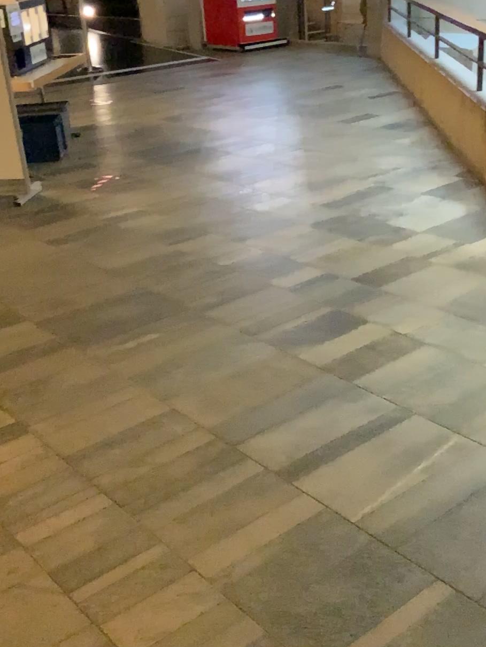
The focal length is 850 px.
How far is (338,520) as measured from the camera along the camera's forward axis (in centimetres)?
252

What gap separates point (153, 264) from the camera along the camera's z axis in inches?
182

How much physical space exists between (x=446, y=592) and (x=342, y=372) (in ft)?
4.13

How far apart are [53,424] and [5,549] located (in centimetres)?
70

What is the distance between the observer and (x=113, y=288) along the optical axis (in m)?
4.36

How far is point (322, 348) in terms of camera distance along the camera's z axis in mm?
3557

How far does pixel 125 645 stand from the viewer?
84.2 inches

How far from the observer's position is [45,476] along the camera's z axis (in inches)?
112

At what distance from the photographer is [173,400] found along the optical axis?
3.25 metres

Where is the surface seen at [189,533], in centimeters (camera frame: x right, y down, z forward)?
(-16, 62, 253)

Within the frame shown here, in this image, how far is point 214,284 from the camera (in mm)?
4302

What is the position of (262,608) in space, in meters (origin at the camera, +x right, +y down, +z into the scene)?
(0.05, 0.74, 2.22)

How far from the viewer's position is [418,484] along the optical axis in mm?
2651

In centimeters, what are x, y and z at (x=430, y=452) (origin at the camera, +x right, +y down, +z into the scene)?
(62, 43, 281)
